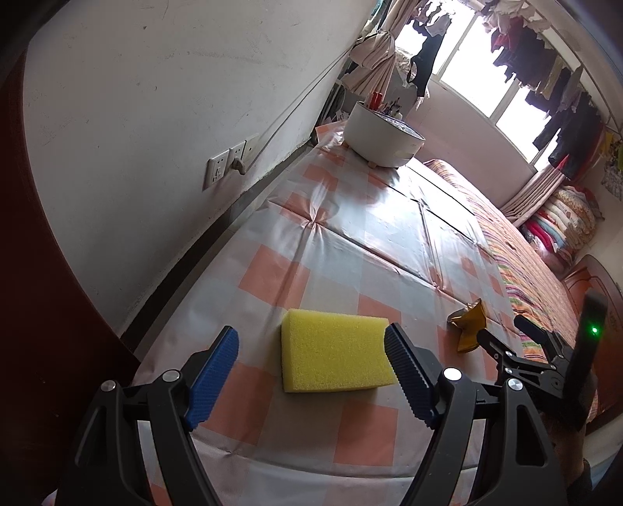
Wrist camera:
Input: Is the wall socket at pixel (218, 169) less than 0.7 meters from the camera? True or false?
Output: True
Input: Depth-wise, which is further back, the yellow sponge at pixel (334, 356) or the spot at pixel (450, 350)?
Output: the spot at pixel (450, 350)
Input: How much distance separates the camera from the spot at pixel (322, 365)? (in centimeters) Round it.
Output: Close to 15 centimeters.
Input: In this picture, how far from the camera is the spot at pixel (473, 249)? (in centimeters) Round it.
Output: The depth is 48 centimeters.
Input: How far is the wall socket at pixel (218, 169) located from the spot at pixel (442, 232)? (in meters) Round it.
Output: Roughly 0.54 meters in a straight line.
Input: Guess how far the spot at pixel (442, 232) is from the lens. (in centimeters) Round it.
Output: The spot at pixel (442, 232) sits about 45 centimeters away.
